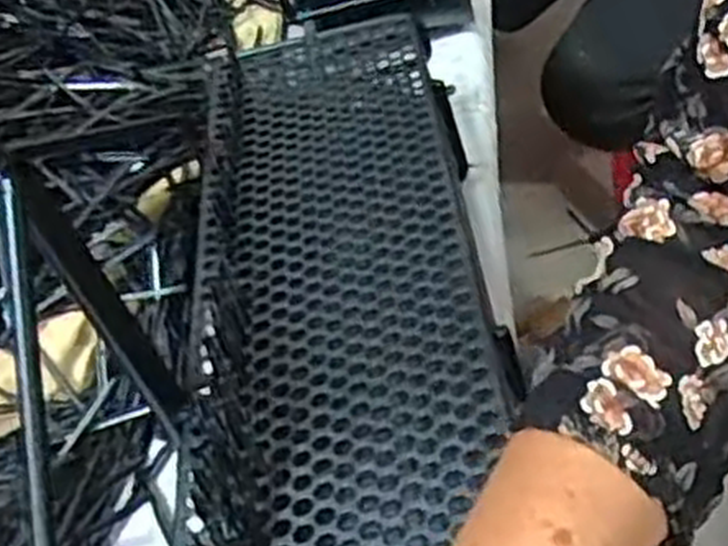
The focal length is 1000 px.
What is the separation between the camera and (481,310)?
1.522 ft

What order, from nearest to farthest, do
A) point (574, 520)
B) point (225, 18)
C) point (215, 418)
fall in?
point (574, 520)
point (215, 418)
point (225, 18)

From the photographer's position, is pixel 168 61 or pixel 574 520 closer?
pixel 574 520

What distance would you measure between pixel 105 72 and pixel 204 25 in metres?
0.180

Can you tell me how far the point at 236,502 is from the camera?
0.421 metres

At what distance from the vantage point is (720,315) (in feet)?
1.065

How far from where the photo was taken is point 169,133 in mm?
729

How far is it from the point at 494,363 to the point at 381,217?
124 millimetres

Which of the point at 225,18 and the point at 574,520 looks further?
the point at 225,18

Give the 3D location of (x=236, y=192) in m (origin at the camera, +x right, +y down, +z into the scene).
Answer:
(-0.070, -0.046, 0.569)

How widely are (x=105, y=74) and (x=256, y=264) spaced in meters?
0.319

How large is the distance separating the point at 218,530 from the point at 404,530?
0.074 metres

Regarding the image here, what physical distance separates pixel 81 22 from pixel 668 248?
64.4 centimetres

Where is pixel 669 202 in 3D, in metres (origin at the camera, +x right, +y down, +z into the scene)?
(0.107, -0.024, 0.341)

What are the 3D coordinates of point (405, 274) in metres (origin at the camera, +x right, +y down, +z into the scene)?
(0.021, 0.000, 0.490)

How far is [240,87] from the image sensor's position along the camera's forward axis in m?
0.675

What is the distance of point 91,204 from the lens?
66.9 centimetres

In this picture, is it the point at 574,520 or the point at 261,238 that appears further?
the point at 261,238

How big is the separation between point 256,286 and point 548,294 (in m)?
0.962

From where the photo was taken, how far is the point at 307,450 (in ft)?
1.422

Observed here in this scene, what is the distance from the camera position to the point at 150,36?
87.9 centimetres

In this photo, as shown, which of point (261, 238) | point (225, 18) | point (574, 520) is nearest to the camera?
point (574, 520)

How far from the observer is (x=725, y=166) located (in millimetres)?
327
